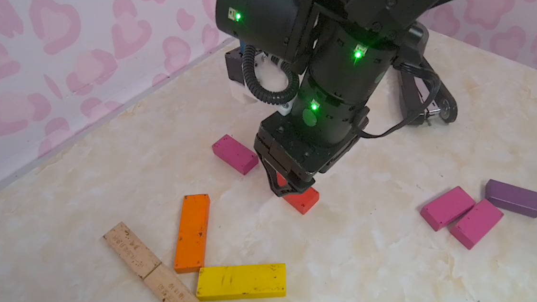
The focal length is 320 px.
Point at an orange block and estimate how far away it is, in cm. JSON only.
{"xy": [191, 233], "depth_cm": 36.2}
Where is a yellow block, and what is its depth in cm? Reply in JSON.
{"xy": [241, 281], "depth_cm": 33.0}
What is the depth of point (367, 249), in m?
0.37
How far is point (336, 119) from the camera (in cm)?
23.4
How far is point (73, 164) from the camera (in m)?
0.44
